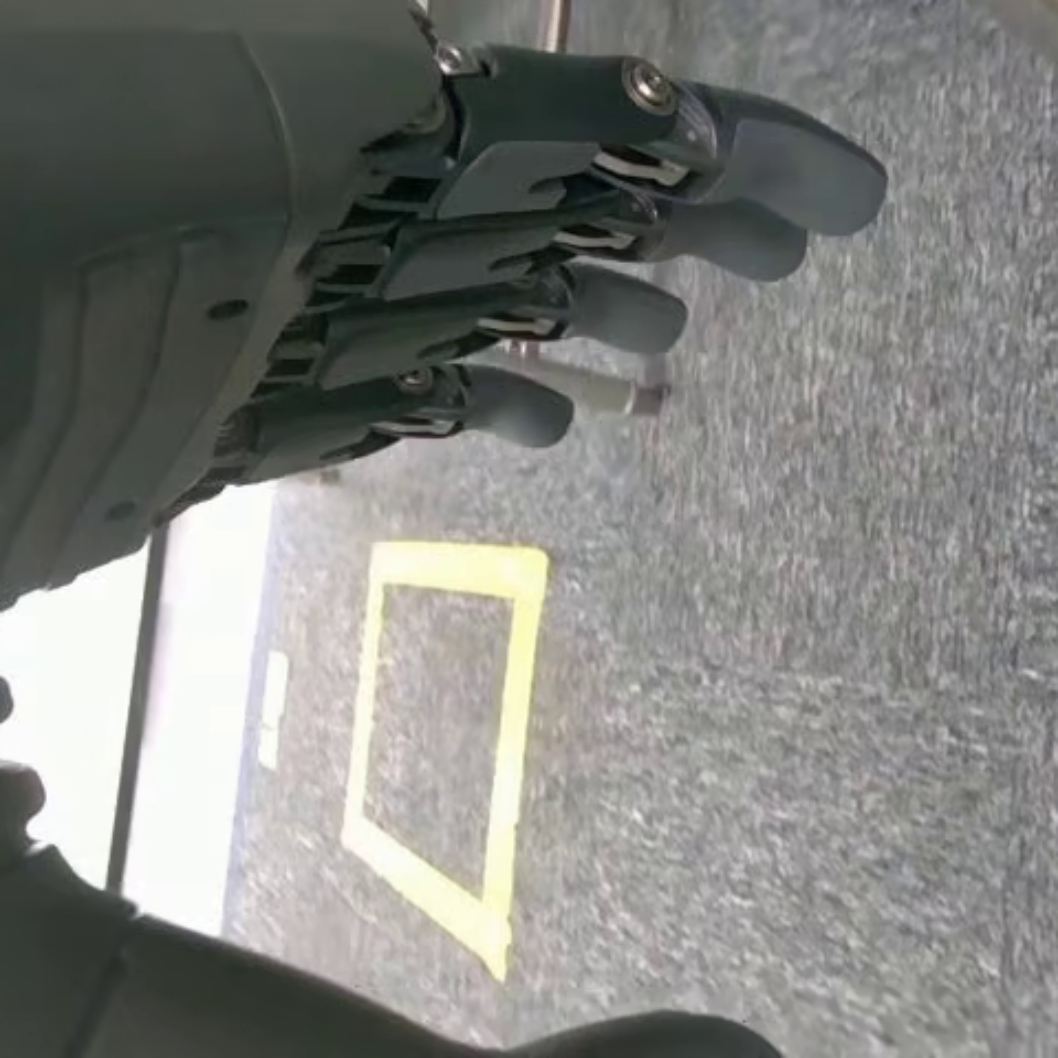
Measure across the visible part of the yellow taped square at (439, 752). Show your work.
Actual span ≈ 45.8 cm
Endpoints: (423, 912), (461, 545)
Apparent span = √((461 − 423)² + (912 − 545)²) = 369 px
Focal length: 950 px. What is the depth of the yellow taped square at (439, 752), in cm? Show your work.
Depth = focal length × actual span ÷ apparent span = 950 × 45.8 ÷ 369 = 117.9 cm
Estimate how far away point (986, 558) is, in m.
0.631
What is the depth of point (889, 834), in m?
0.669
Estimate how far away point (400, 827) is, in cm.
124.4
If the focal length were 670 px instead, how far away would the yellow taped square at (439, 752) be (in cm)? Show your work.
Depth = focal length × actual span ÷ apparent span = 670 × 45.8 ÷ 369 = 83.2 cm
